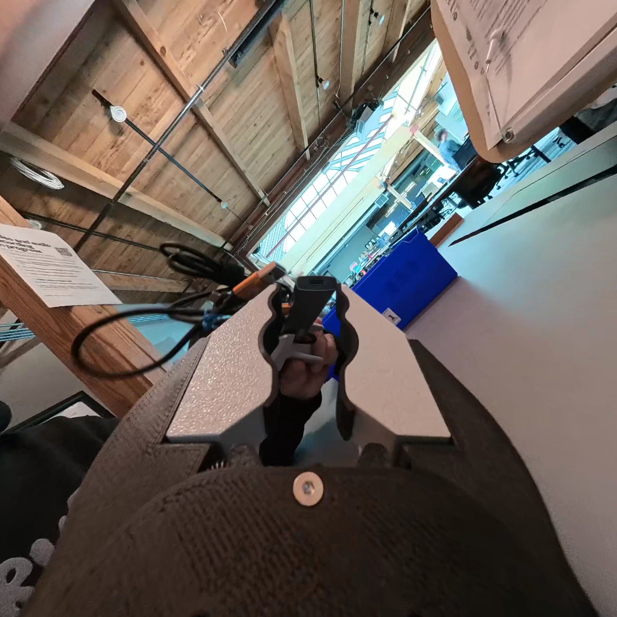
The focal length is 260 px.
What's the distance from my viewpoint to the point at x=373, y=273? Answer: 41.8 centimeters.
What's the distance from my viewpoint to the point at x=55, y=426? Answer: 38.7 centimeters.
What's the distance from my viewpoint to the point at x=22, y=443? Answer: 34.2 centimeters.
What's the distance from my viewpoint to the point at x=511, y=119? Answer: 23.8 centimeters.
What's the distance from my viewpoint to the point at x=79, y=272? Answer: 103.9 centimeters.
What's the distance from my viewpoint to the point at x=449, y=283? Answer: 41.4 centimeters.
